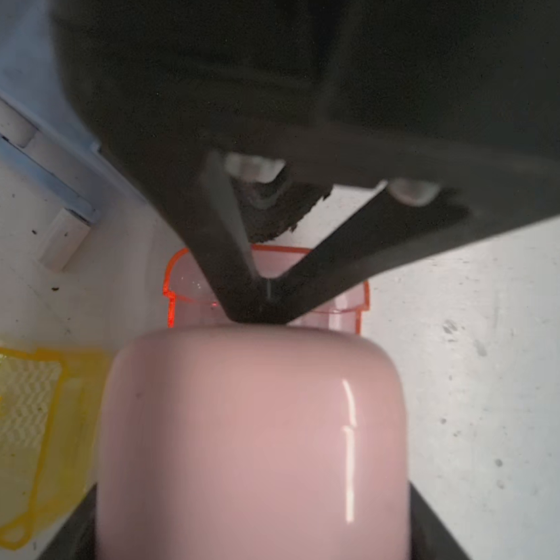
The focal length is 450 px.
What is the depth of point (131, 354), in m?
0.08
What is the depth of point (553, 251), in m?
0.15
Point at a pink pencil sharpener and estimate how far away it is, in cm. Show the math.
Pixel: (249, 466)
Endpoints: (96, 466), (407, 466)
Apparent size = 407 - 96 = 311 px
Physical size ~ 5.3 cm
Distance from the camera = focal length * physical size / apparent size = 450 * 5.3 / 311 = 7.7 cm
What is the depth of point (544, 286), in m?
0.15
